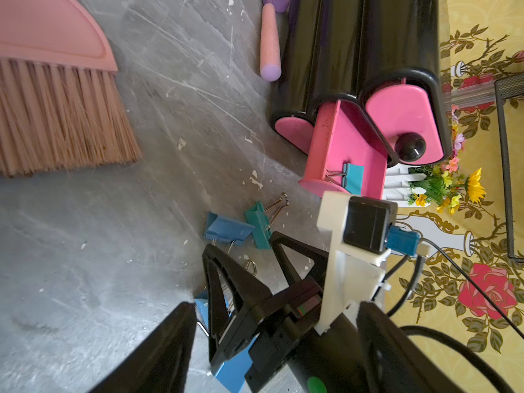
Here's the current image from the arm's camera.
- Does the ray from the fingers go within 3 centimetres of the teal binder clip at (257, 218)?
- No.
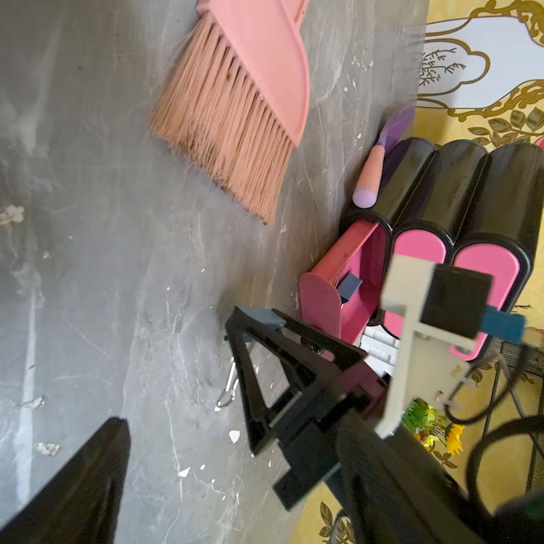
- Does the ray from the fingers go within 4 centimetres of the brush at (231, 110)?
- No.
